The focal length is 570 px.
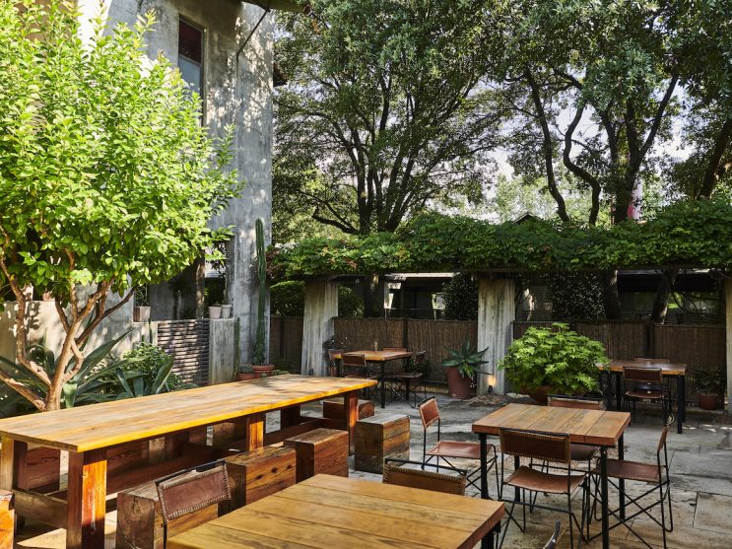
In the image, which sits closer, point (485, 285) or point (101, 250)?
point (101, 250)

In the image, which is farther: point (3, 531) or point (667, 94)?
point (667, 94)

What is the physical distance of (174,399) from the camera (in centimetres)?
538

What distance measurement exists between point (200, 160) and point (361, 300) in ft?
43.3

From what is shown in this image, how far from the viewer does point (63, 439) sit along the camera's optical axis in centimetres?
367

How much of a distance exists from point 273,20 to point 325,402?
11.1 m

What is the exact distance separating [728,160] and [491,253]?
7.29 m

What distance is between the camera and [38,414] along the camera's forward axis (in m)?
4.57

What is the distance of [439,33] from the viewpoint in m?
12.1

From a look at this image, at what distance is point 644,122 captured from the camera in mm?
15923

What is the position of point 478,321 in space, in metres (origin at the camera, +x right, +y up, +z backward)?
(2.53, -1.07, -12.85)

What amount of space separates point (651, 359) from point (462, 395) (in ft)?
12.3

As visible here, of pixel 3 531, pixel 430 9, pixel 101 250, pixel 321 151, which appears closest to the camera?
pixel 3 531

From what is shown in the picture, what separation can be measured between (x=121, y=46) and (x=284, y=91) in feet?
41.6

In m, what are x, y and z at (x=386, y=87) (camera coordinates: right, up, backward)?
(0.62, 5.56, -16.96)

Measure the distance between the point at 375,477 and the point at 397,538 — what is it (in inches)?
152

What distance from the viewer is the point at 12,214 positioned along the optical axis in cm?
546

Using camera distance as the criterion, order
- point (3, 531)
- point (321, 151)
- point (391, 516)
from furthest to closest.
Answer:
1. point (321, 151)
2. point (3, 531)
3. point (391, 516)

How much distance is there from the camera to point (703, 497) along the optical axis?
5.77 meters

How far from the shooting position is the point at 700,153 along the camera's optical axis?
15312 mm

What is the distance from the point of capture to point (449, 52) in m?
12.6

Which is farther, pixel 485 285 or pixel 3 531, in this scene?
pixel 485 285

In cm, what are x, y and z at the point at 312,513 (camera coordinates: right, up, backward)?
(-27, -122, -291)
